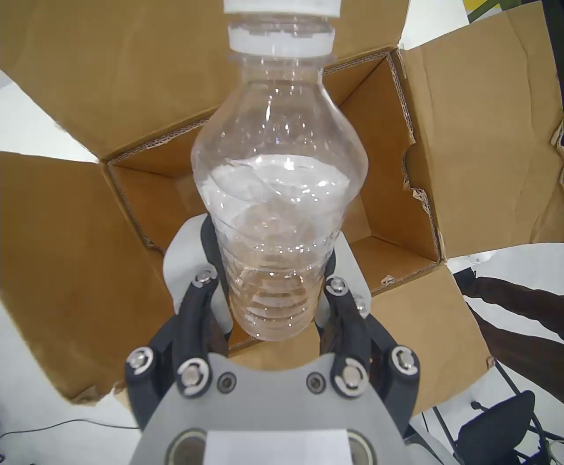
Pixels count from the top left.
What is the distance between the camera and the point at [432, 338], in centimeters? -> About 21.5 centimeters from the camera.
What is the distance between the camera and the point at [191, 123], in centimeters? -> Approximately 19.0 centimeters.
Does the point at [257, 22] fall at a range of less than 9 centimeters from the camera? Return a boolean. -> True
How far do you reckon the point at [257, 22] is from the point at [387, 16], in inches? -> Somewhere around 7.6 inches.
